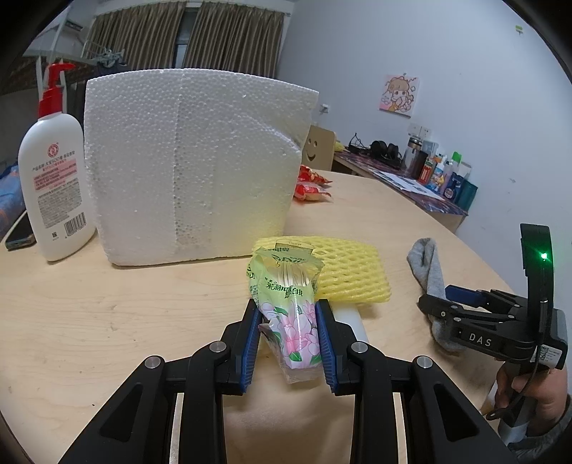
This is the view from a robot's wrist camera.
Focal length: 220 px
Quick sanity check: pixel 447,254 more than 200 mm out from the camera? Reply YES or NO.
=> YES
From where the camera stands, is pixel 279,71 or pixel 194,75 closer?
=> pixel 194,75
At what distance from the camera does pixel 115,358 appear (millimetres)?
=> approximately 98 mm
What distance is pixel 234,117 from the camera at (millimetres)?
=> approximately 128 mm
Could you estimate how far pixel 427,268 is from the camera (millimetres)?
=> approximately 237 mm
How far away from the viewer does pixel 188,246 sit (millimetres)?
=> approximately 177 mm
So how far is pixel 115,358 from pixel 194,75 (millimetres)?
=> approximately 190 mm
